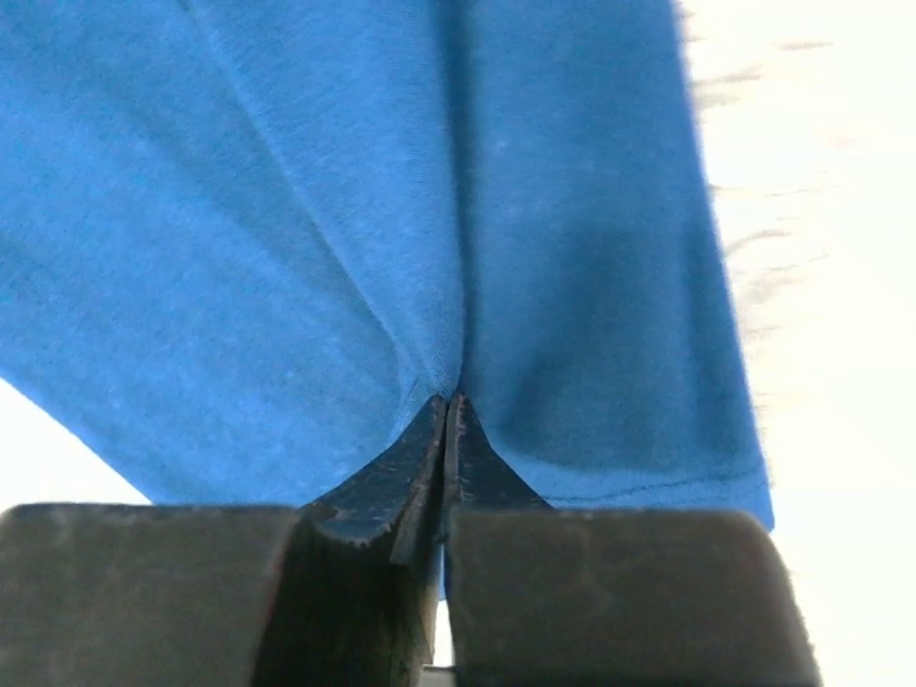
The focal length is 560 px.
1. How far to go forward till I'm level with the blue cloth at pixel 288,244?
About 0.025 m
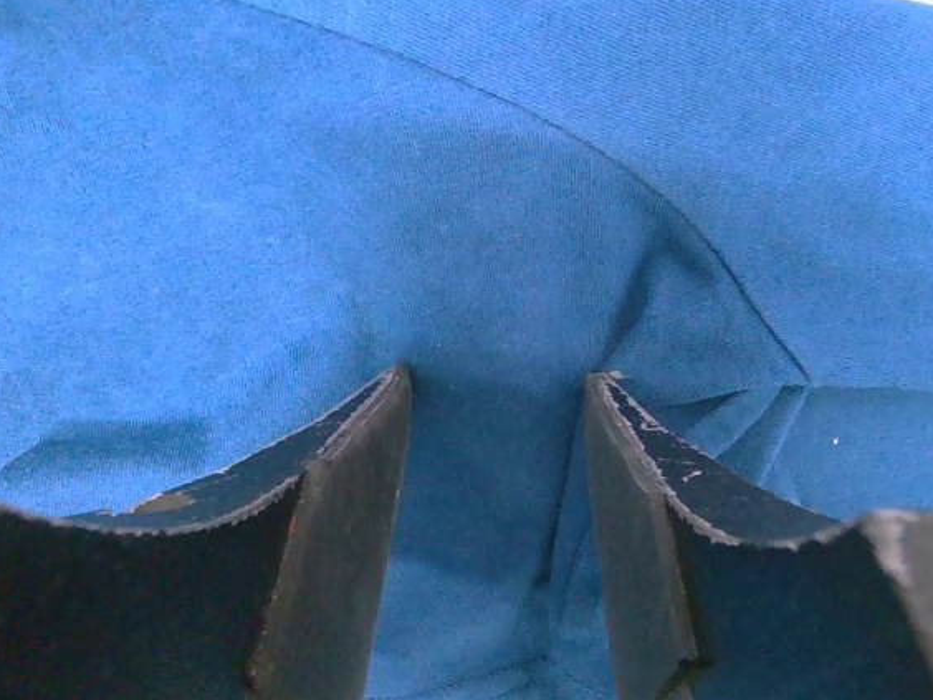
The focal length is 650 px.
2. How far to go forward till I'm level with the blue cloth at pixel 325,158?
About 0.027 m
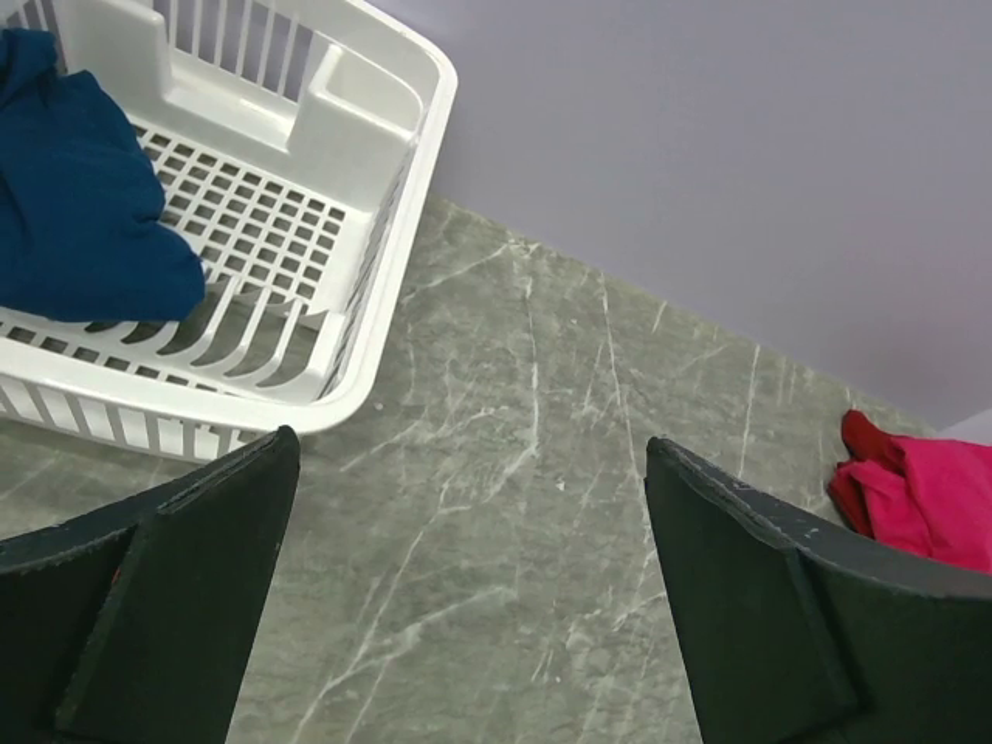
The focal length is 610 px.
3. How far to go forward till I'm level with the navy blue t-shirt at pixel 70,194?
About 0.249 m
